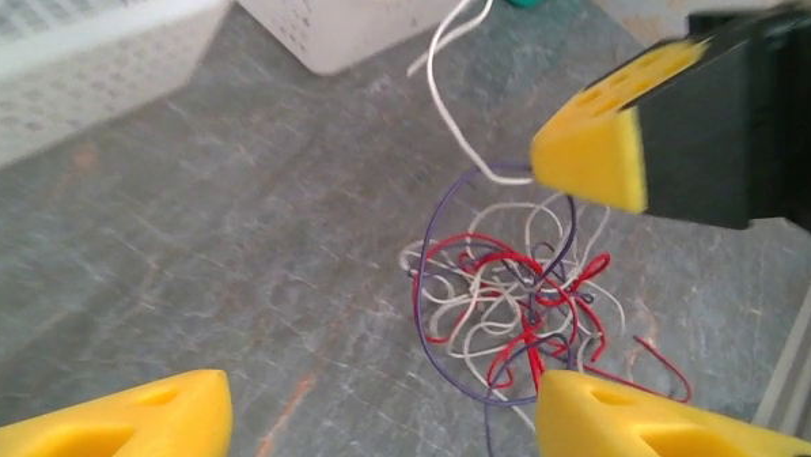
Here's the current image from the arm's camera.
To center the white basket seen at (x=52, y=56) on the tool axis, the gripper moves 0.117 m left and 0.035 m up.
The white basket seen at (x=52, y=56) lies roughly 0.170 m from the fingertips.
